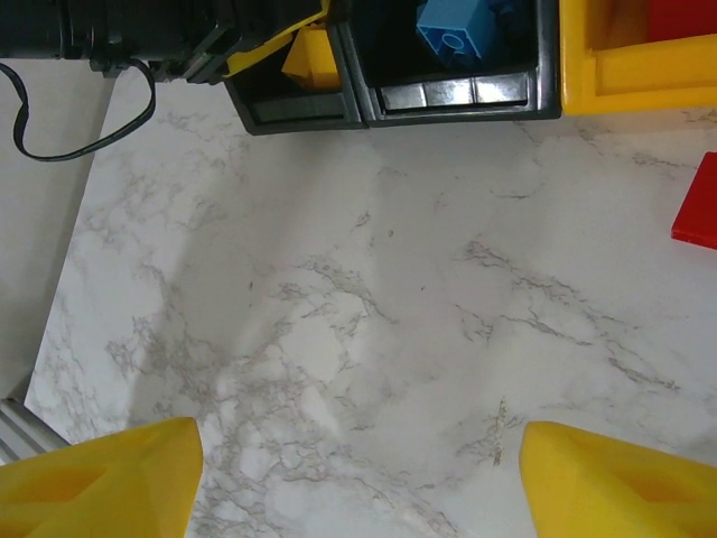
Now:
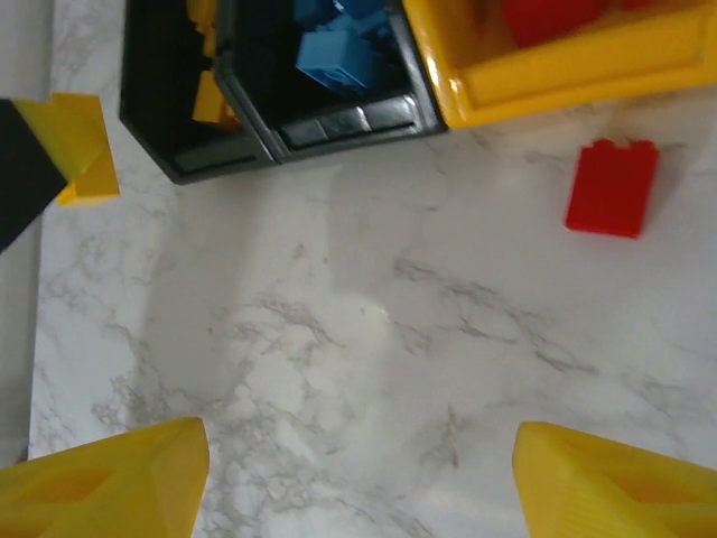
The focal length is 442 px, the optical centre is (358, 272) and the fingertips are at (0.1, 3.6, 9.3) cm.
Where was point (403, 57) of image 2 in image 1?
[537, 29]
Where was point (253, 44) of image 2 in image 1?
out of view
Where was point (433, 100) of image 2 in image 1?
[555, 80]
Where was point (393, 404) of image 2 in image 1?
[439, 388]
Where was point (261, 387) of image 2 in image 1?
[295, 350]
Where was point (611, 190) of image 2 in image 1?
out of view
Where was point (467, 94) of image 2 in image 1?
[596, 78]
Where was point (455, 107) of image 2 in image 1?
[577, 90]
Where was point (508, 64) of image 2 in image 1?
[652, 52]
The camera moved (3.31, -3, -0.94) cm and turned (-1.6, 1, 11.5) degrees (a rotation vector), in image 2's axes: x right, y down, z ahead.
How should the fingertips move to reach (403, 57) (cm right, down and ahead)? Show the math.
Same point in image 1: (537, 29)
Lens distortion: small
Corrected for the turn = (537, 29) rotated by (1.6, -1, -11.5) degrees = (477, -16)
Disparity in x = 477 - 403 = 74 px
Pixels from centre = 477 - 358 = 119 px
Depth = (focal length * move right - pixels from centre * move ahead) / disparity = (442 * 3.31 - 119 * (-0.94)) / 74 = (1463.02 - (-111.86)) / 74 = 1574.88 / 74 = 21.3 cm
Right of the camera = (x - centre x) * depth / focal length = (403 - 358) * 21.3 / 442 = 2.2 cm
Down from the camera = (y - centre y) * depth / focal length = (57 - 272) * 21.3 / 442 = -10.4 cm
Offset = (right, down, depth) - fingertips = (2.2, -10.4, 21.3) - (0.1, 3.6, 9.3) = (2.1, -14.0, 12.0) cm
If I closed now, would that point be between the fingertips? no
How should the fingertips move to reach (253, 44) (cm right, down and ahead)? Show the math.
Same point in image 1: out of view, so can't triangulate
Depth by eye ~ 26.5 cm
Right of the camera = (x - centre x) * depth / focal length = (253 - 358) * 26.5 / 442 = -6.3 cm
Down from the camera = (y - centre y) * depth / focal length = (44 - 272) * 26.5 / 442 = -13.7 cm
Offset = (right, down, depth) - fingertips = (-6.3, -13.7, 26.5) - (0.1, 3.6, 9.3) = (-6.4, -17.3, 17.2) cm
If I closed now, would that point be between the fingertips? no
